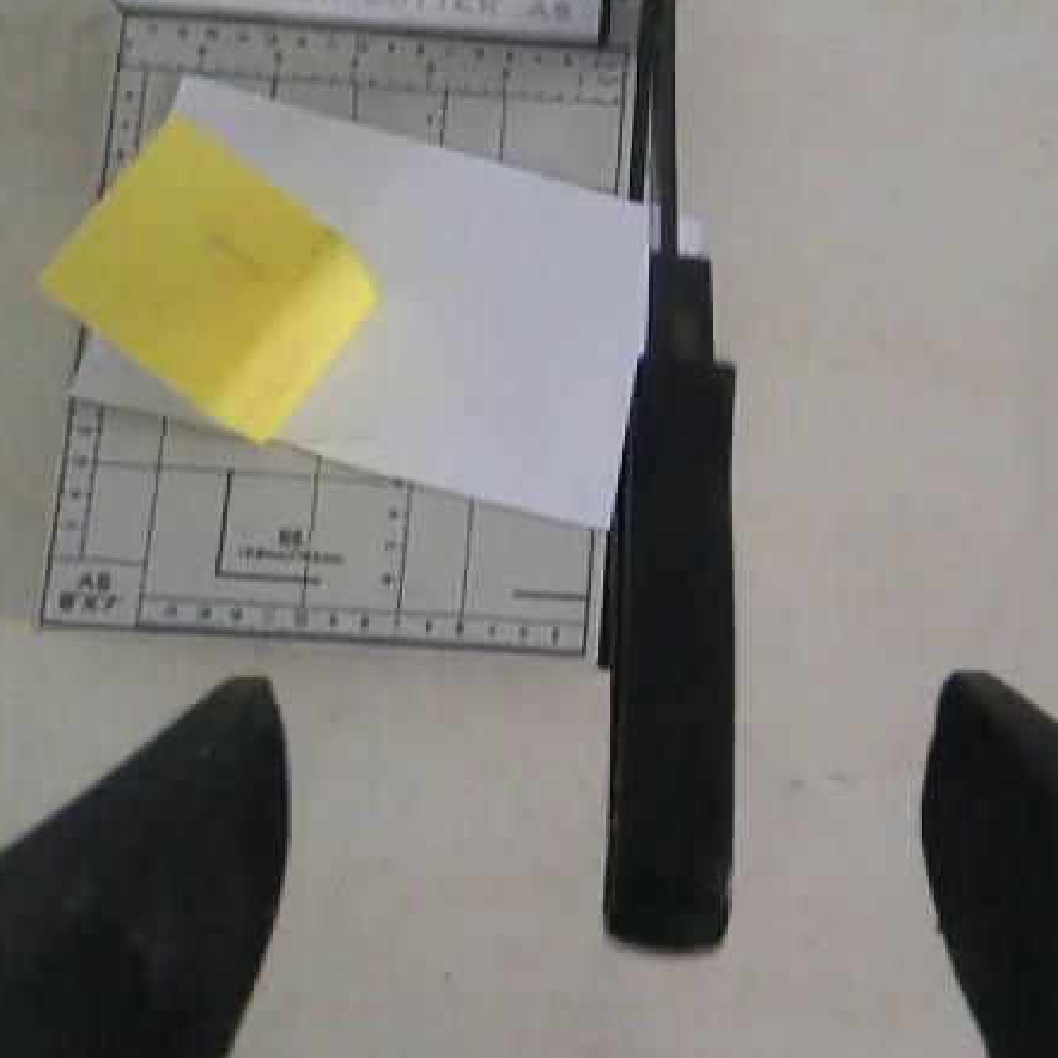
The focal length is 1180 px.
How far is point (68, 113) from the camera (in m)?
0.436
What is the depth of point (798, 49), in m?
0.444
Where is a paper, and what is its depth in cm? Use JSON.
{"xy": [195, 266], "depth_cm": 32.7}
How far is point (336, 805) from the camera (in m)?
0.402
